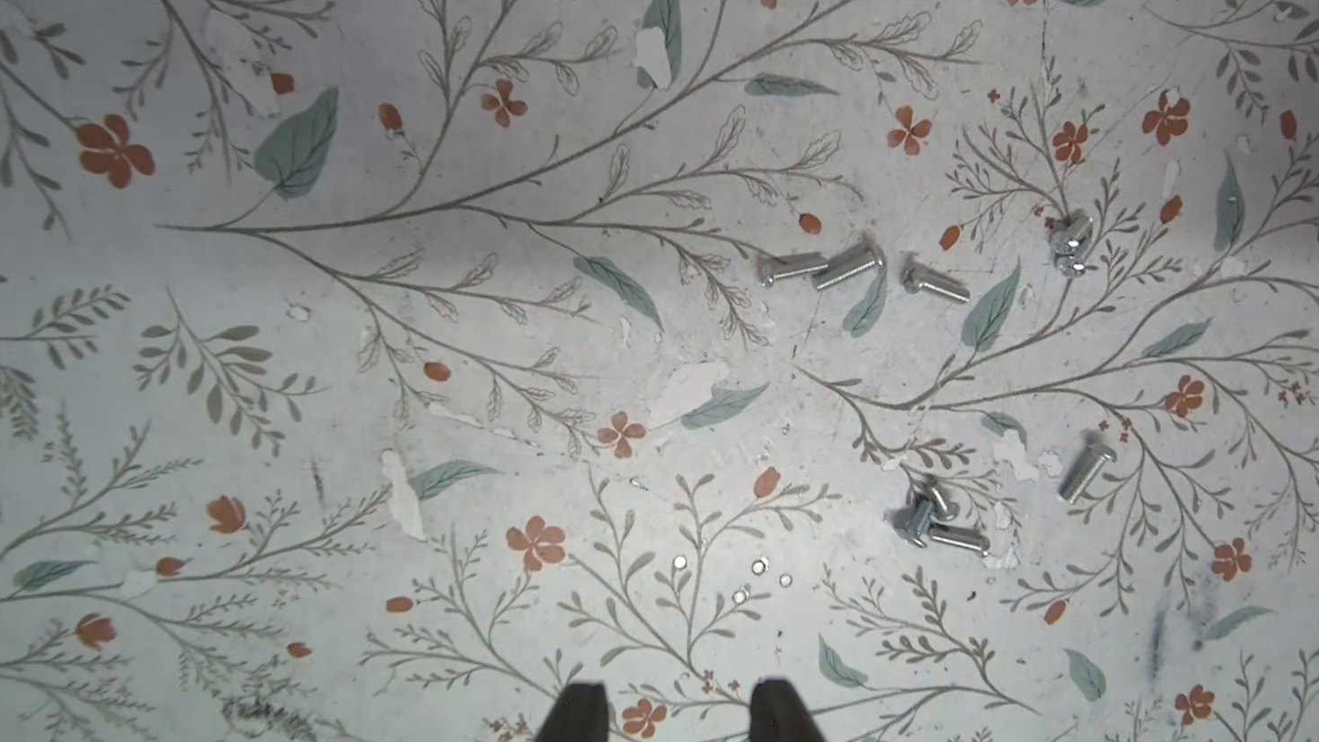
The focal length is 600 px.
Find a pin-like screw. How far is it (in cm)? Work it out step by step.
Pixel: (923, 279)
Endpoints: (902, 276), (969, 295)
Apparent size = sqrt((969 - 902)**2 + (295 - 276)**2) = 70 px
Physical size ~ 2.4 cm
Distance = focal length * physical size / apparent size = 600 * 2.4 / 70 = 20.6 cm
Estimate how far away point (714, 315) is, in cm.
20.0
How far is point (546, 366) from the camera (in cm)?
19.6
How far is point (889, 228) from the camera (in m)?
0.201
